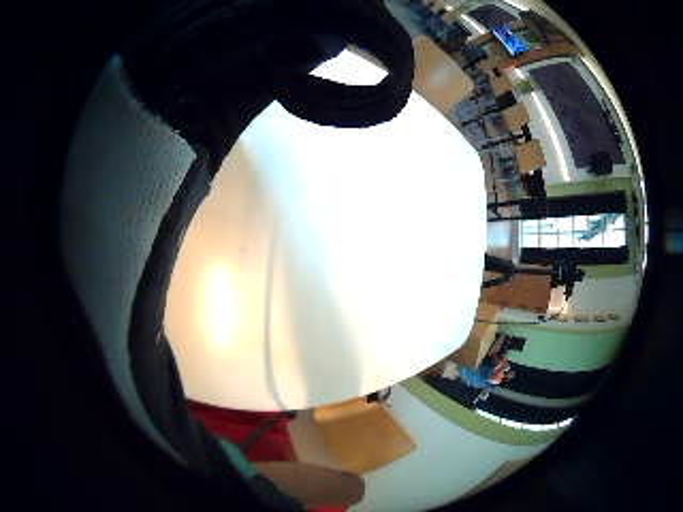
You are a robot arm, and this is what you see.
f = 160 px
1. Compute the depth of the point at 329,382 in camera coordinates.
9.8 inches.
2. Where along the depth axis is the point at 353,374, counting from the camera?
10.7 inches.
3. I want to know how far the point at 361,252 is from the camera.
10.5 inches.
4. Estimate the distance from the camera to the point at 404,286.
12.6 inches.
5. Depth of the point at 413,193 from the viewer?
12.6 inches.
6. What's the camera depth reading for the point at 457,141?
17.1 inches.
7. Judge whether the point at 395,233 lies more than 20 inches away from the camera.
No.
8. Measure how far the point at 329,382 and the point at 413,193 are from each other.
16.6 inches.
